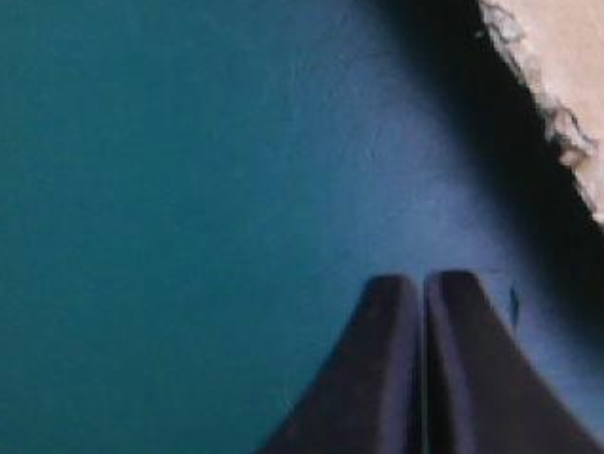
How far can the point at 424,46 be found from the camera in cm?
22.6

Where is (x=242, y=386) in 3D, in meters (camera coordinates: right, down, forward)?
(-0.013, 0.035, 0.218)

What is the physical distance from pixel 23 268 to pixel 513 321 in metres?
0.11

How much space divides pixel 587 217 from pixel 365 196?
0.05 m

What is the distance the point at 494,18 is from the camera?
0.16 m

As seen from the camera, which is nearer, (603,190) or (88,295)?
(603,190)

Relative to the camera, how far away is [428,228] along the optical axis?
0.22 meters

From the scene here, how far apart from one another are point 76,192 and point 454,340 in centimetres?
15.3

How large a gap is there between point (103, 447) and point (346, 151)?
0.08m

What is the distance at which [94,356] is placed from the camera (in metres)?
0.22

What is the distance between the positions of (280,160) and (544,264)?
67mm

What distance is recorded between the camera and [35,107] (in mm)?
240

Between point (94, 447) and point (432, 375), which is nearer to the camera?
point (432, 375)

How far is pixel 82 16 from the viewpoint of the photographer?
0.24 m

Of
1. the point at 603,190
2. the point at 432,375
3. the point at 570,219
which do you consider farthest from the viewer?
the point at 570,219

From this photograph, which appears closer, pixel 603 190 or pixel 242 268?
pixel 603 190

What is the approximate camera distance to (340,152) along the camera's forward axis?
0.23 m

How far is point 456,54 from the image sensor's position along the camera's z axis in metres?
0.23

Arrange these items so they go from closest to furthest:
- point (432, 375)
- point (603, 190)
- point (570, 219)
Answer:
point (432, 375) → point (603, 190) → point (570, 219)

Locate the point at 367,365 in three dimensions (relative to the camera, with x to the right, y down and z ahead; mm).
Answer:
(7, 13, 95)

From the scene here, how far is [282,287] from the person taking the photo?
22.0 cm

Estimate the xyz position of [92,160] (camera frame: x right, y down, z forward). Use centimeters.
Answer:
(-5.0, -1.7, 23.5)

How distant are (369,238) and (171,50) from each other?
0.07 meters
